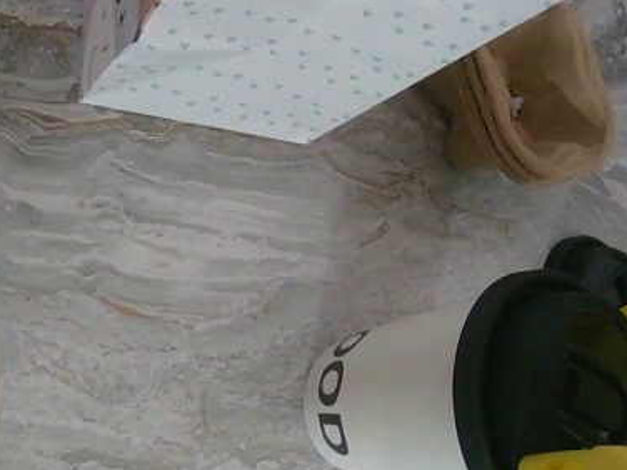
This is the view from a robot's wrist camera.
(1) From the camera, how far is the desk at (140, 287), in centimeters?
Solution: 25.8
(2) Which is closest to the camera between pixel (295, 437) and the coffee cup at (391, 412)?
Solution: coffee cup at (391, 412)
(3) Now determine: pixel (437, 154) or pixel (52, 177), which is farther from the camera?
Solution: pixel (437, 154)
(4) How far does the camera sit from pixel (84, 387), in centimeters?
Solution: 23.7
(5) Given pixel (336, 235) and pixel (371, 445), return the one farther from the camera.
Solution: pixel (336, 235)
(6) Need depth of pixel (24, 397) from the camera. I need it in centimeters.
Solution: 22.4
(7) From the coffee cup at (391, 412), how far is pixel (84, 387), in centimeters?
Solution: 11.3
